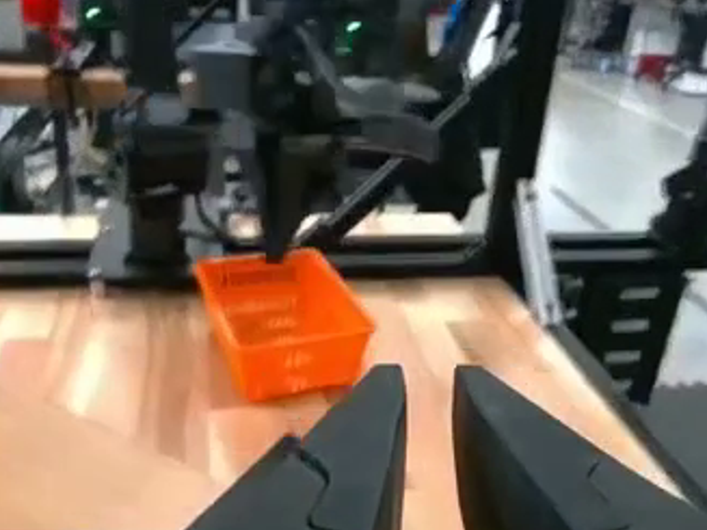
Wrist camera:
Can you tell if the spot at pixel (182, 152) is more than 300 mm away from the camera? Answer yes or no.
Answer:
Yes.
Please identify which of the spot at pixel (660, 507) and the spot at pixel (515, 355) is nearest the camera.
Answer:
spot at pixel (660, 507)
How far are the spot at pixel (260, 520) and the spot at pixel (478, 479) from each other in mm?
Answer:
33
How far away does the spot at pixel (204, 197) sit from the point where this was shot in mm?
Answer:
705
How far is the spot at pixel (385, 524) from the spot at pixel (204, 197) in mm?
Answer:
665
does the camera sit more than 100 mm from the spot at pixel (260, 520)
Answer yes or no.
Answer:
No.
